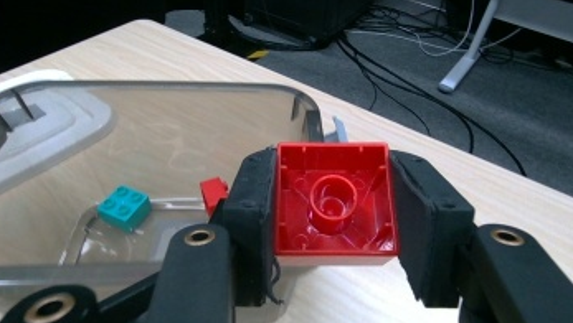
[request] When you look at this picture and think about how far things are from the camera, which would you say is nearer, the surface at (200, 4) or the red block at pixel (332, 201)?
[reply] The red block at pixel (332, 201).
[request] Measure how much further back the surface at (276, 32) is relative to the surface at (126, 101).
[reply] 159.9cm.
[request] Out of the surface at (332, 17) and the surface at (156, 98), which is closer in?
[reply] The surface at (156, 98).
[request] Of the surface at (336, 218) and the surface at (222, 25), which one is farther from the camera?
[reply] The surface at (222, 25).
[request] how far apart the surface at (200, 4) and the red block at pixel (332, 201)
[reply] 184.1cm.
